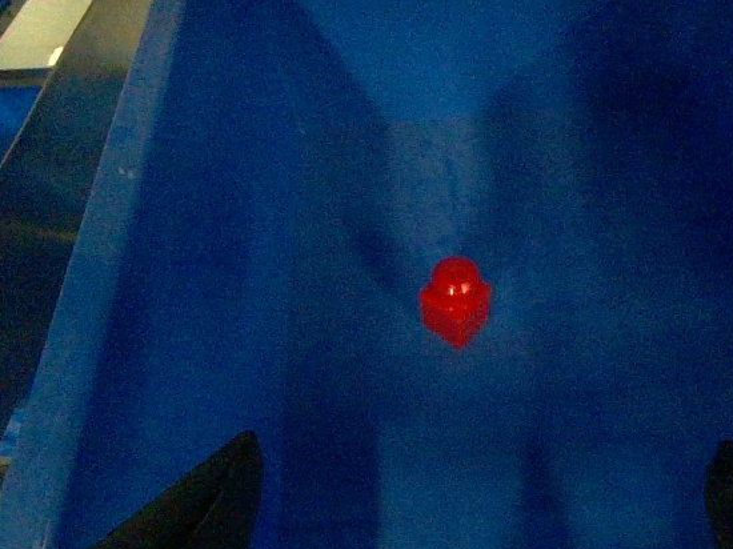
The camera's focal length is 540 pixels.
Operator: How far off is the small red block at (455, 301) from the hand's fingertips (cm)? Reply in plain English.
Robot: 20.3 cm, roughly.
